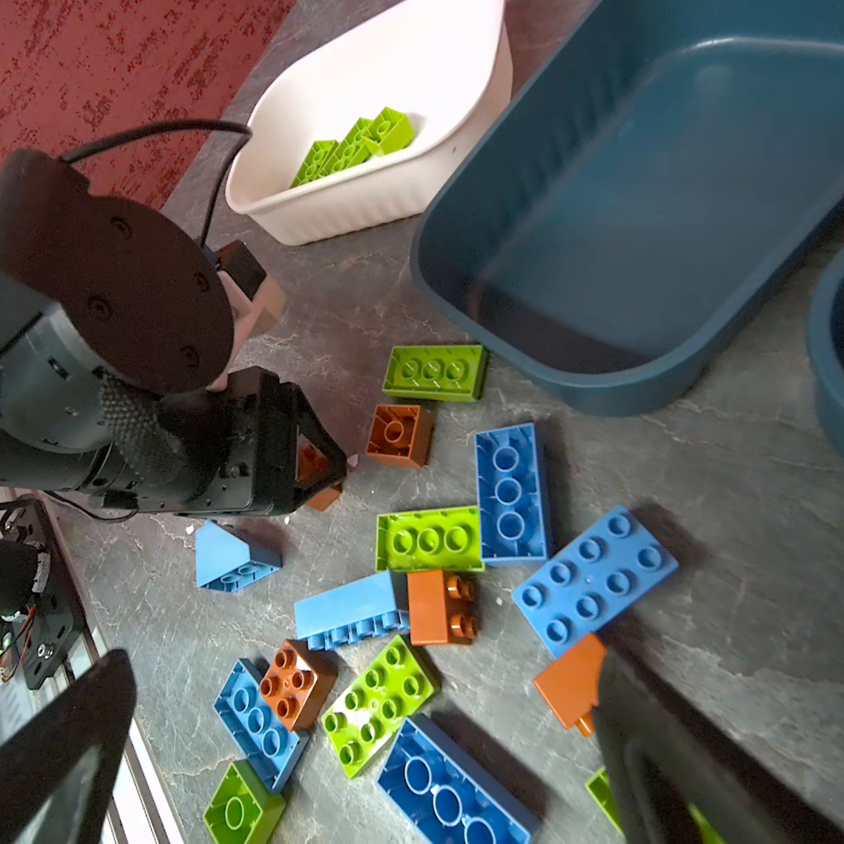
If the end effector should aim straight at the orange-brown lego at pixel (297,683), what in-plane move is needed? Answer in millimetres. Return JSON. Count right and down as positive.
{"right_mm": -31, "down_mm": 156}
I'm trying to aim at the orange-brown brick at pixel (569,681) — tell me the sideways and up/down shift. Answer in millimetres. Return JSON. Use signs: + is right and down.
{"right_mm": 86, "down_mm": 87}
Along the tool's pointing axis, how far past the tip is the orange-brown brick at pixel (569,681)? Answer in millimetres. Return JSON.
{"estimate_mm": 60}
